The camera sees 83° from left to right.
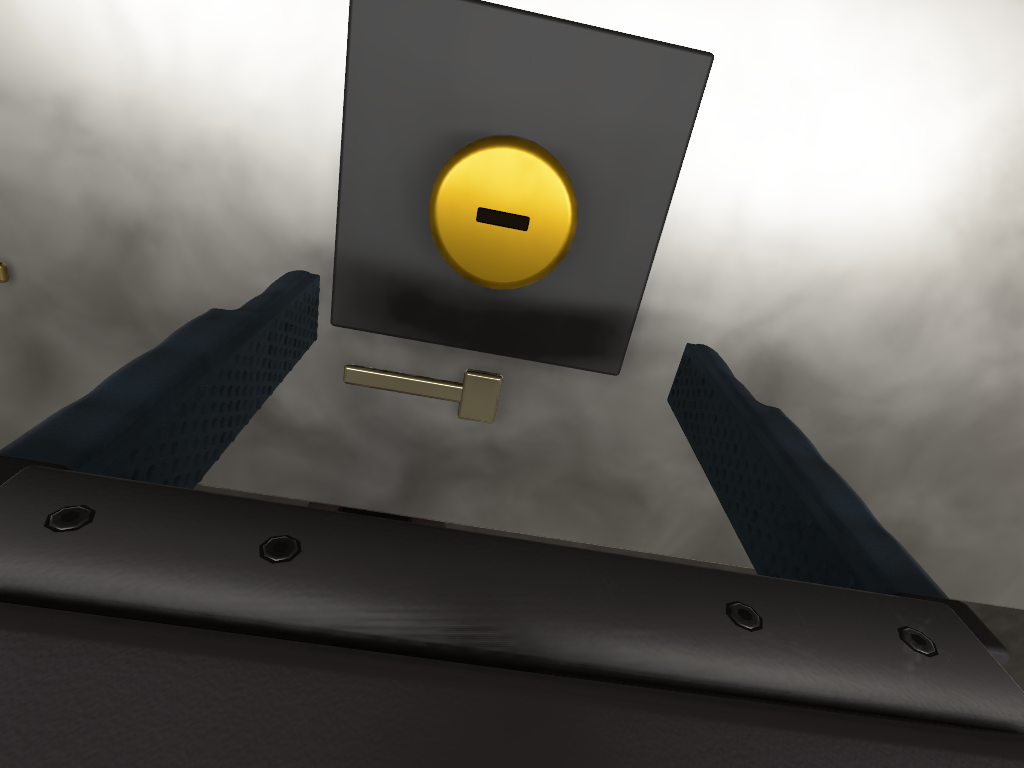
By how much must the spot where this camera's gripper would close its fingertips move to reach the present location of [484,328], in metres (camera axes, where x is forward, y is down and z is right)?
(0.045, -0.008, -0.008)

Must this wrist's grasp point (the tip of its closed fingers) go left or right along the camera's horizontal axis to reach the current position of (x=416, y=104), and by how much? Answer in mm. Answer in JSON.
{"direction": "left", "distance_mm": 32}

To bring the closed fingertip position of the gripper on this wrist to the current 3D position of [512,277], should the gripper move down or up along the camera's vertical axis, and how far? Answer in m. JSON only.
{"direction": "up", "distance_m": 0.022}

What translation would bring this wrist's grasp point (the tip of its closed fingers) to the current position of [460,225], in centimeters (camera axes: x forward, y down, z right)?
(-0.8, -3.9, -1.4)

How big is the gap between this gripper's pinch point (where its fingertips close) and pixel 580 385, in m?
0.078

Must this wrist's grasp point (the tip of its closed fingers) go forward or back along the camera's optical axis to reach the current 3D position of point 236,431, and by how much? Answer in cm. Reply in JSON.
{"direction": "back", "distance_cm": 6.2}

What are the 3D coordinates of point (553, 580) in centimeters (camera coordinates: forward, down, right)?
(7.4, 2.5, 0.5)

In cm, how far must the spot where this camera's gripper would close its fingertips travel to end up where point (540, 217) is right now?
4.4

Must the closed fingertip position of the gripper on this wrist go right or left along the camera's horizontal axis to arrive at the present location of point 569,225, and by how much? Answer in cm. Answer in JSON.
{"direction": "right", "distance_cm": 2.3}

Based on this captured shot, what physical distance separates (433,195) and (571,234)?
4.9 cm

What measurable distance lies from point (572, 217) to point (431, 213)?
48mm

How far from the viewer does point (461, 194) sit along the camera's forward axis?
0.195 metres

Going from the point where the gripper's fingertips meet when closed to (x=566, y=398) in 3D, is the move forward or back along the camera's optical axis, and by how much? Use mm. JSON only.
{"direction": "forward", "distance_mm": 71}

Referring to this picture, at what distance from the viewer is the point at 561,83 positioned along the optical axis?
0.693 ft

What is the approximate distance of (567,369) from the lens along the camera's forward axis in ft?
0.891

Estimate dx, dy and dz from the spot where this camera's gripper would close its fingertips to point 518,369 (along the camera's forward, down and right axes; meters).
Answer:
(0.064, 0.009, 0.007)

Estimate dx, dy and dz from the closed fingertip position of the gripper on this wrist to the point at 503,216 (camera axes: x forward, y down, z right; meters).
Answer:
(-0.011, -0.041, 0.001)

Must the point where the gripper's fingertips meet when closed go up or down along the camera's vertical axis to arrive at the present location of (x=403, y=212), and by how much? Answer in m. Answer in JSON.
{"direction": "up", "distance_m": 0.052}

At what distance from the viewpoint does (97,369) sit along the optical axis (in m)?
0.272

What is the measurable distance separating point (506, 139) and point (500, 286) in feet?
0.160
